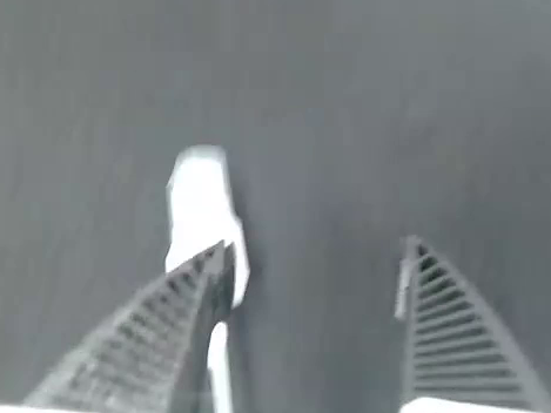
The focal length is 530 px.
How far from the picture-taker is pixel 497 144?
20.0cm

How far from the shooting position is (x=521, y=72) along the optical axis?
208 mm

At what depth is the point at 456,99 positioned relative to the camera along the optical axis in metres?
0.203

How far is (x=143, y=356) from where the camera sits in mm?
92

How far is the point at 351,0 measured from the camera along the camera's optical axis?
0.205 m

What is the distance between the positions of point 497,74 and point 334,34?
0.221ft

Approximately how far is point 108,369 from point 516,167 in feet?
0.546

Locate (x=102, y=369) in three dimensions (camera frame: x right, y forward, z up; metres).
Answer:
(-0.028, 0.089, -0.026)

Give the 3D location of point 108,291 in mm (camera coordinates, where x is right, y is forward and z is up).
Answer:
(-55, 179, -28)

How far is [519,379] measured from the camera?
8.5 cm

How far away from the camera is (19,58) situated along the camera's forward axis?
0.631 ft

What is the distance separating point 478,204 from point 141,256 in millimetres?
122

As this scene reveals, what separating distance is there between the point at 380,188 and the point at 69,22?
5.05 inches

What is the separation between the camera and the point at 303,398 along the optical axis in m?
0.175

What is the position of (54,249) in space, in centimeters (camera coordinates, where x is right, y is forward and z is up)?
(-7.3, 18.1, -1.4)

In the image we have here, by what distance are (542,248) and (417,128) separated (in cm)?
6.3

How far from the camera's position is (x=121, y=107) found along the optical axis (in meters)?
0.190

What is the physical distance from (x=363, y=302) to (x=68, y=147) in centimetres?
11.5
